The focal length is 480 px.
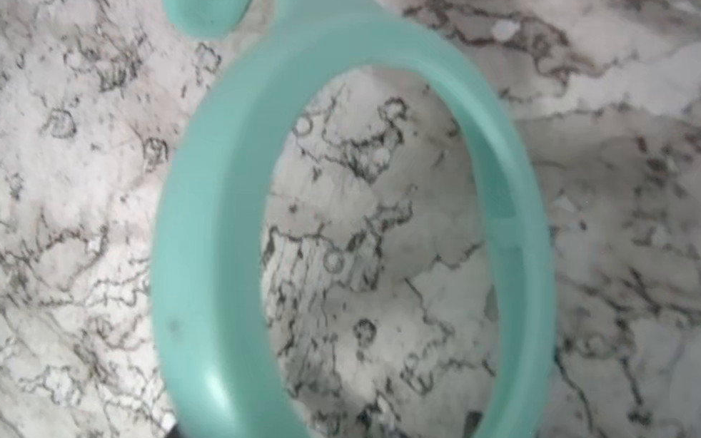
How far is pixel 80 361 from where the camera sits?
5.54 inches

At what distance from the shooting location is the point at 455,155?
98mm

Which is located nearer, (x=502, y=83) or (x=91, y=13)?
(x=502, y=83)

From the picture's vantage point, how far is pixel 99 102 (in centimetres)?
13.3

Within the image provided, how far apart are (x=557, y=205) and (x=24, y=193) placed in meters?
0.152

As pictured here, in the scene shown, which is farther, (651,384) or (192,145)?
(651,384)

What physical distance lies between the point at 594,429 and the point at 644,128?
5.2cm

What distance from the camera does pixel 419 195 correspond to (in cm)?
10.1

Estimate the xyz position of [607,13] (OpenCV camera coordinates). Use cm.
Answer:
(4.7, -3.5, 8.6)

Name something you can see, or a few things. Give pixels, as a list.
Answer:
- mint ring (208, 281)

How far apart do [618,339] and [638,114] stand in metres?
0.038

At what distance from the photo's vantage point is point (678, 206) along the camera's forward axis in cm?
8.5

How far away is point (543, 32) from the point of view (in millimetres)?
90

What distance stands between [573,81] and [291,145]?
0.060m

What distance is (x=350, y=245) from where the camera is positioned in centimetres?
10.8

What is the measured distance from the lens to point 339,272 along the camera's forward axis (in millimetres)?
110

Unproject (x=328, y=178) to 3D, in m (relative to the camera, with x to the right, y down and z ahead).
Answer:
(-0.005, -0.009, 0.109)

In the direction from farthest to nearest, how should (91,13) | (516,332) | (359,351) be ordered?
(91,13), (359,351), (516,332)
